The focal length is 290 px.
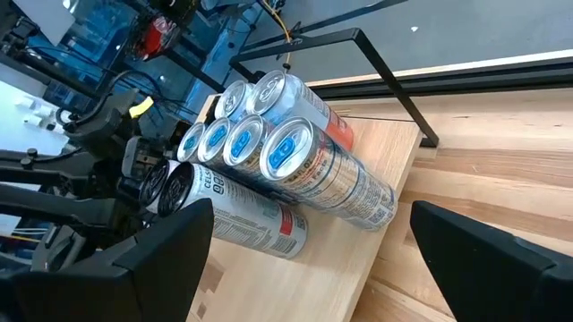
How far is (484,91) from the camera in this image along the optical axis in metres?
0.32

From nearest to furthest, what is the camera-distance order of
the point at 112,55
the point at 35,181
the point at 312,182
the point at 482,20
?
1. the point at 312,182
2. the point at 35,181
3. the point at 482,20
4. the point at 112,55

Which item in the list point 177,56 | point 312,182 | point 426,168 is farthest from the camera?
point 177,56

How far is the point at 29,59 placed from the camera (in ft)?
2.97

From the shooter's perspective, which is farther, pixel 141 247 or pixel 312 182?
pixel 312 182

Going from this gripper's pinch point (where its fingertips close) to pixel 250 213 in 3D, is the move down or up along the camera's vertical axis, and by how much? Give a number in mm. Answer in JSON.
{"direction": "down", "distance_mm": 32}

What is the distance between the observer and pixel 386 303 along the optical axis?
11.42 inches

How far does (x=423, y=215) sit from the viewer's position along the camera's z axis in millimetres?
98

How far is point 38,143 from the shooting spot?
2.51m

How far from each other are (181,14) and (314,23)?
1035 mm

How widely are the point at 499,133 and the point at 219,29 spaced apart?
3711 millimetres

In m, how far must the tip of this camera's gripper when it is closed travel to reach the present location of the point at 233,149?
0.16

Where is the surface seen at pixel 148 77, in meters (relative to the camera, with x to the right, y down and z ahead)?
(-1.541, -0.893, 3.085)

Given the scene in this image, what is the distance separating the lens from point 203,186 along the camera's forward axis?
0.25m

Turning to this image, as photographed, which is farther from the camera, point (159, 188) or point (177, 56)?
point (177, 56)

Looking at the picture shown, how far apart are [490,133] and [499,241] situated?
272mm

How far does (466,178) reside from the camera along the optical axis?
0.954ft

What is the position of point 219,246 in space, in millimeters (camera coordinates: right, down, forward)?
(-129, 153, 517)

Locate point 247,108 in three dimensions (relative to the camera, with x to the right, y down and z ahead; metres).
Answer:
(-0.046, -0.054, 0.301)

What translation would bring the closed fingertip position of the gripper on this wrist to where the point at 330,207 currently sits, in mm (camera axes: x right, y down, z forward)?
(21, 20, 127)

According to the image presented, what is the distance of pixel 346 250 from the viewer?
29.4 centimetres

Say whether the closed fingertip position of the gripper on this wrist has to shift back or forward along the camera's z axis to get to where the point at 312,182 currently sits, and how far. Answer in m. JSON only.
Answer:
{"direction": "forward", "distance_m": 0.096}

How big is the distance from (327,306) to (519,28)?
1.51 meters

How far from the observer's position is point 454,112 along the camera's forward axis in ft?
1.08

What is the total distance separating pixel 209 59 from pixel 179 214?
3751 millimetres

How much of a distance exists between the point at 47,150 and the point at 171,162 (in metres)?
3.06

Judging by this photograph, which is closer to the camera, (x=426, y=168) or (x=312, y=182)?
(x=312, y=182)
